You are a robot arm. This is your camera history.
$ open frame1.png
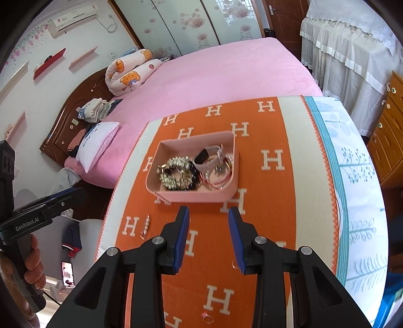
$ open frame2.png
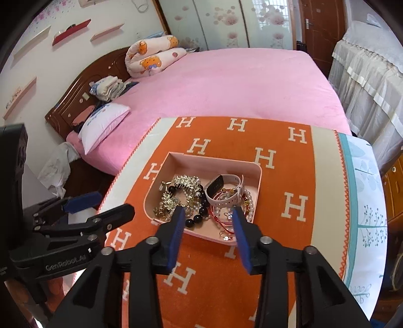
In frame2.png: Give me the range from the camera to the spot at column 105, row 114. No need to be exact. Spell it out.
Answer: Seventy-five centimetres.
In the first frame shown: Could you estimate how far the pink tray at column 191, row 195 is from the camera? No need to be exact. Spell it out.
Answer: Twenty-six centimetres.
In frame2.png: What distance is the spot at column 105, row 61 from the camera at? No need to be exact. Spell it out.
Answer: One hundred twelve centimetres.
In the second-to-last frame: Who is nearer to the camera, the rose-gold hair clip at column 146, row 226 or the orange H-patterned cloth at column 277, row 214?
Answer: The orange H-patterned cloth.
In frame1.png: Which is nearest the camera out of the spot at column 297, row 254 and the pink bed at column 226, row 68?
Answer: The spot at column 297, row 254.
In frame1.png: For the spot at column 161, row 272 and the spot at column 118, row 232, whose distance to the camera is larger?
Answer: The spot at column 118, row 232.
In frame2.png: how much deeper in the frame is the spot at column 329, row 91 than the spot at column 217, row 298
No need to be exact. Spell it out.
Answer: Forty centimetres.
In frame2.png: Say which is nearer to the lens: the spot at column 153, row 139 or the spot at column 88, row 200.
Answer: The spot at column 88, row 200.
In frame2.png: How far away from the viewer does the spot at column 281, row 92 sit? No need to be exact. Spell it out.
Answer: Sixty-two centimetres.
